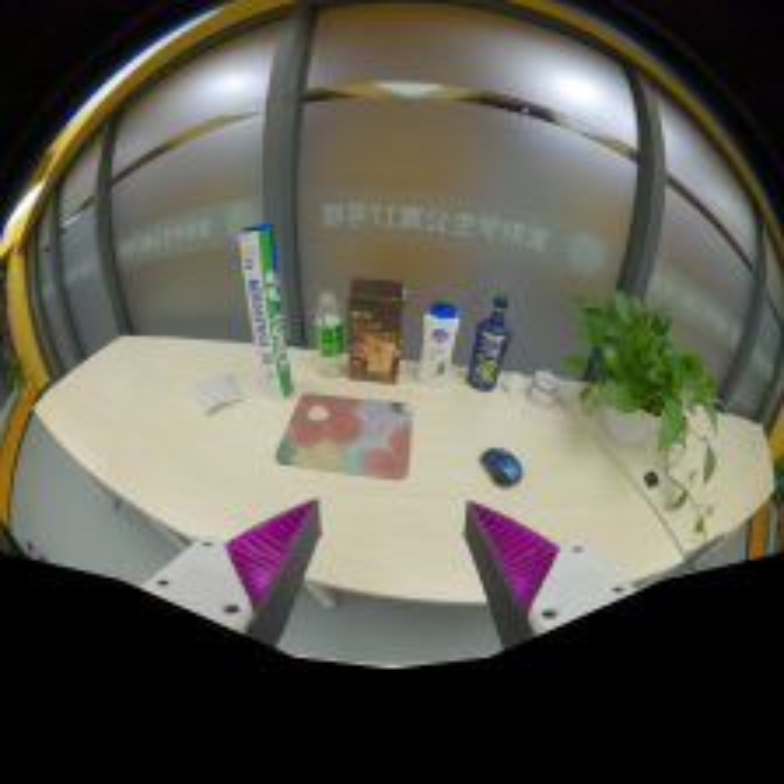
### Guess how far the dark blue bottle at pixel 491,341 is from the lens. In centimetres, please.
65.7 centimetres

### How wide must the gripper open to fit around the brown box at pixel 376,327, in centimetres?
10.8 centimetres

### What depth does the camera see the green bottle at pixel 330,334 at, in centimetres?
67.9 centimetres

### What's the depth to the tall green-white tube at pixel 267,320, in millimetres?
552 millimetres

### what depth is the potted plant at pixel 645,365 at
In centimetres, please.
47.9 centimetres

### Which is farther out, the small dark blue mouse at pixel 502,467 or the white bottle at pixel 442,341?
the white bottle

